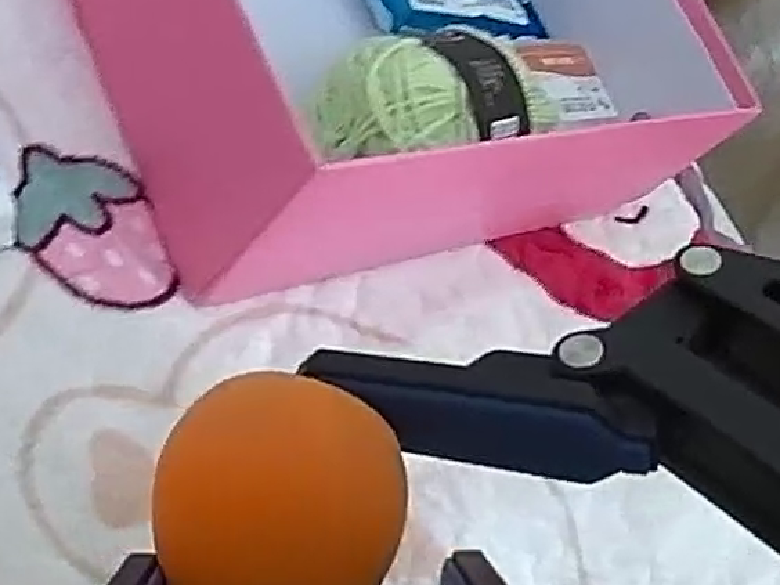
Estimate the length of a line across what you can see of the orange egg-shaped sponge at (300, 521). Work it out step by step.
Physical size ~ 3.6 cm
Edges: (158, 558), (406, 495)
Size in the image = sqrt((406 - 158)**2 + (558 - 495)**2) = 256 px
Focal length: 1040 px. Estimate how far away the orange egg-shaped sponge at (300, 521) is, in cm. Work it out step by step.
Distance from the camera = focal length * physical size / size in the image = 1040 * 3.6 / 256 = 14.6 cm
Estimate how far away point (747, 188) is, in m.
0.83
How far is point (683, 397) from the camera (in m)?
0.14
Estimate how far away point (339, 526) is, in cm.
14.2
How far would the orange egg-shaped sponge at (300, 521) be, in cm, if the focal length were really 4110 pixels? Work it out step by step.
Distance from the camera = focal length * physical size / size in the image = 4110 * 3.6 / 256 = 57.8 cm
